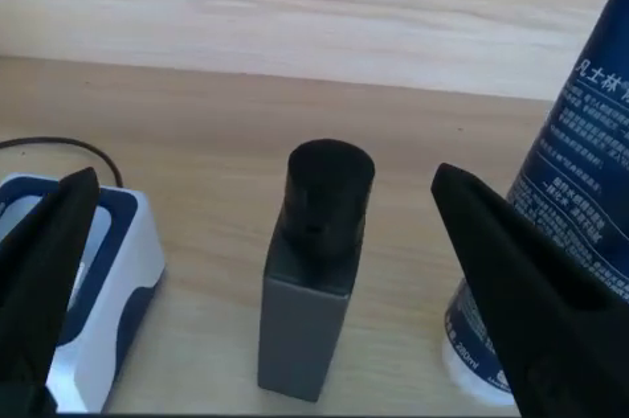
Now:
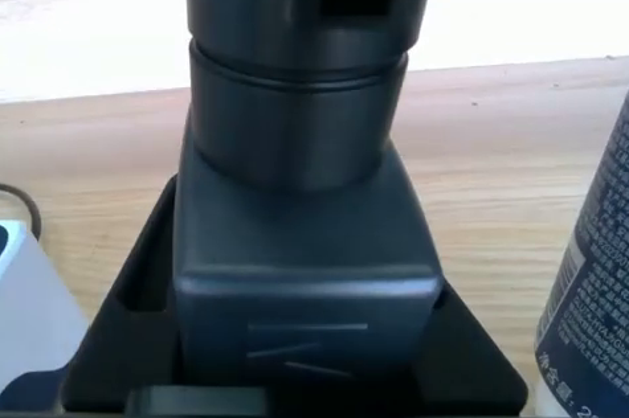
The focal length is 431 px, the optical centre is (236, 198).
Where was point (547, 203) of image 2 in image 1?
hidden
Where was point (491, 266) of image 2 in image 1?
[443, 257]
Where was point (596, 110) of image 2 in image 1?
hidden
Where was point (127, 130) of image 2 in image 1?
[177, 102]
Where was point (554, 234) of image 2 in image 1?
hidden
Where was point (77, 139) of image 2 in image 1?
[135, 105]
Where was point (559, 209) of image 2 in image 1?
hidden
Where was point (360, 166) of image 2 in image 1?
on the gripper
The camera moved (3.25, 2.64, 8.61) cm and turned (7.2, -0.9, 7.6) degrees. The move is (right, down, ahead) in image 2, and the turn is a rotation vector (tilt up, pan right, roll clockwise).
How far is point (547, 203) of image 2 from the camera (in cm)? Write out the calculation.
In image 1: hidden, so can't triangulate
Depth: about 25.3 cm
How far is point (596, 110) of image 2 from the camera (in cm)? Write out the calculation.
In image 1: hidden, so can't triangulate
Depth: about 31.8 cm
